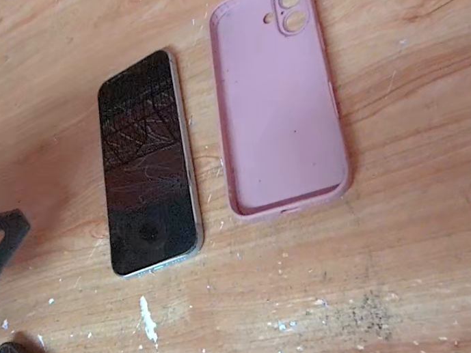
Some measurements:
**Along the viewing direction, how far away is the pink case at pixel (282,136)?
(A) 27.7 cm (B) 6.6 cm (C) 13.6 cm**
A

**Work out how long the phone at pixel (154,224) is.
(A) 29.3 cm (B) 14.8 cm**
B

